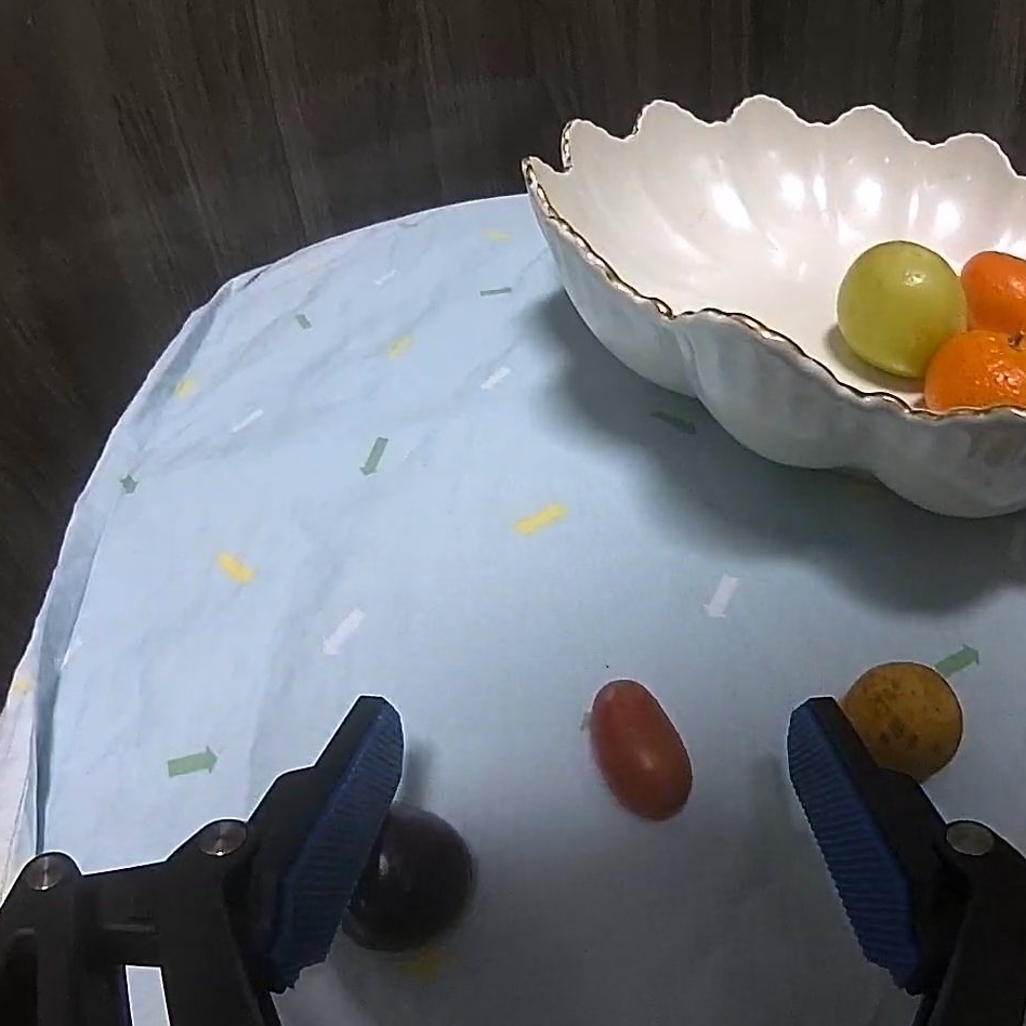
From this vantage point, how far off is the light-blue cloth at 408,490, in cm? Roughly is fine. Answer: Roughly 20 cm
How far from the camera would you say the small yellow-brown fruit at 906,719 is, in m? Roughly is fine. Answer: Roughly 0.12 m
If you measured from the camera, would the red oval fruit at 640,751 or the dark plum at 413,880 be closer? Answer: The dark plum
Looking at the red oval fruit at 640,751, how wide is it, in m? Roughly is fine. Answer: Roughly 0.02 m
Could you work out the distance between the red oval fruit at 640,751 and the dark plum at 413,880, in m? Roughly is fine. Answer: Roughly 0.05 m
